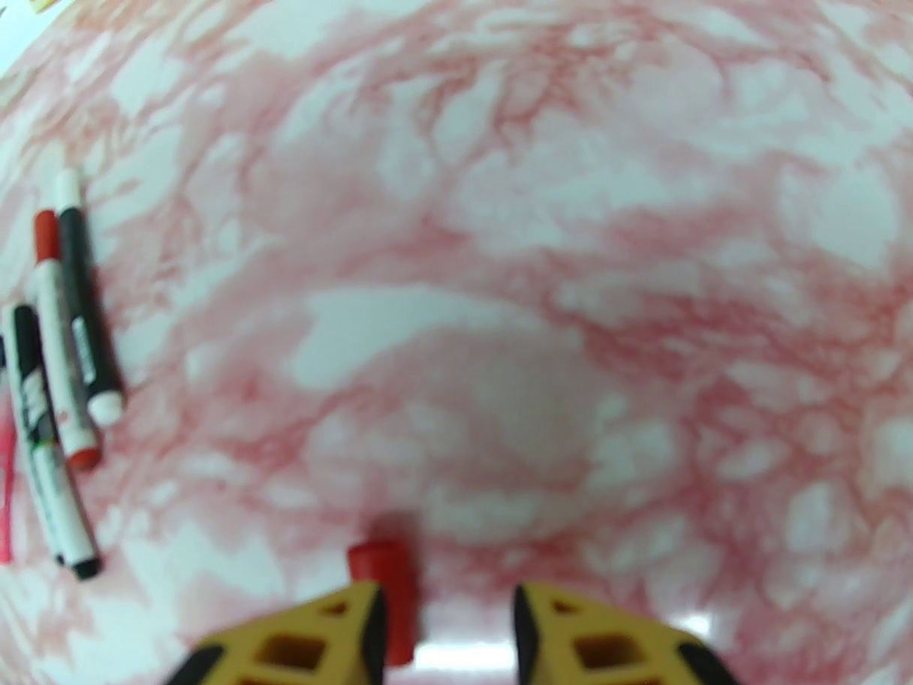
Q1. Is the gripper's left side, from the camera's view, the side facing the frosted cap near <68, 193>?
A1. Yes

Q2. Which of the frosted cap near <68, 193> or the red cap near <385, 562> could be slid right, as the camera sees it, without getting any closer to the other?
A2. The red cap

